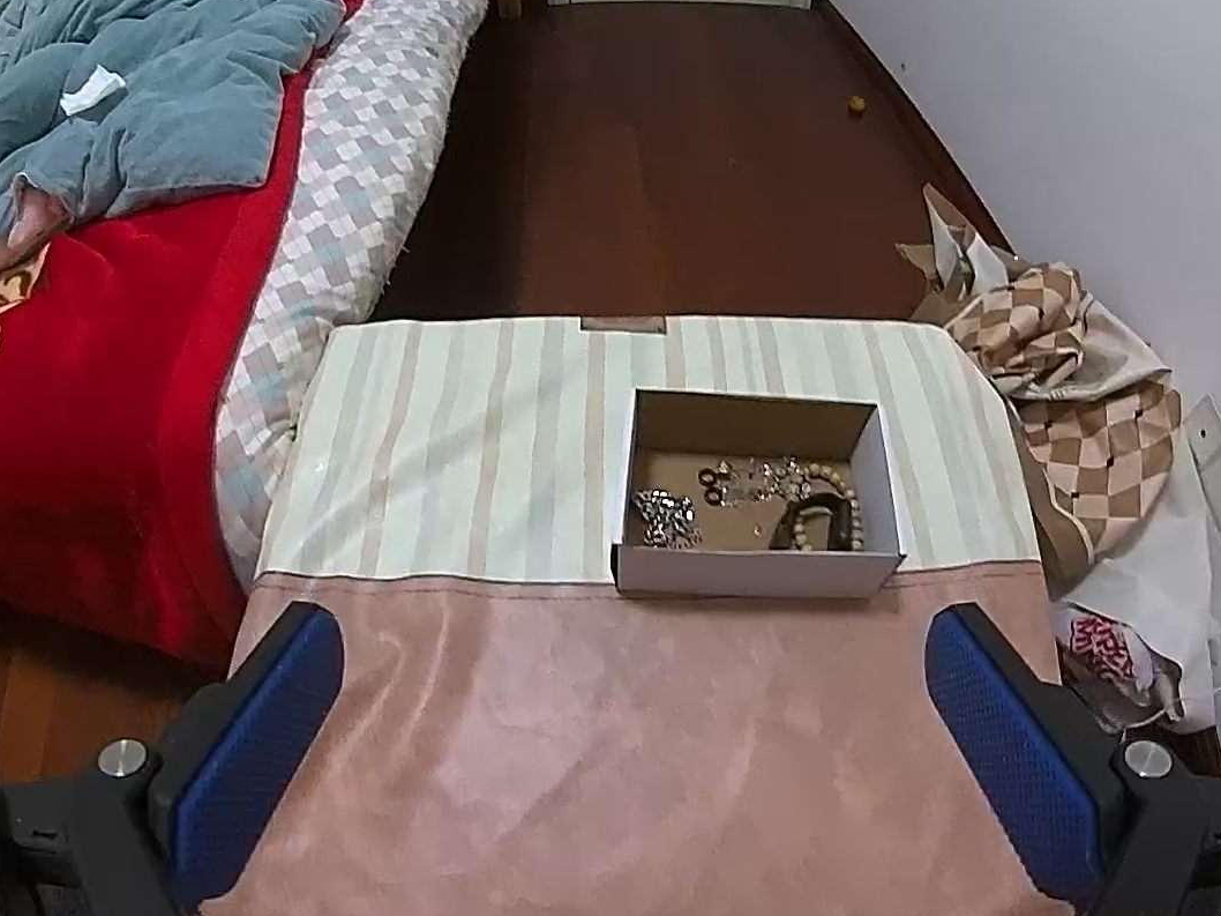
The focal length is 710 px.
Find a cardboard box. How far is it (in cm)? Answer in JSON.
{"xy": [679, 431], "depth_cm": 50.7}
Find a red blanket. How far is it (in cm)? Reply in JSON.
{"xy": [24, 446], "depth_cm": 45.4}
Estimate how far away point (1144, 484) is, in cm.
73.5
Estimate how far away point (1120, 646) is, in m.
0.661
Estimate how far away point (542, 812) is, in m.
0.365
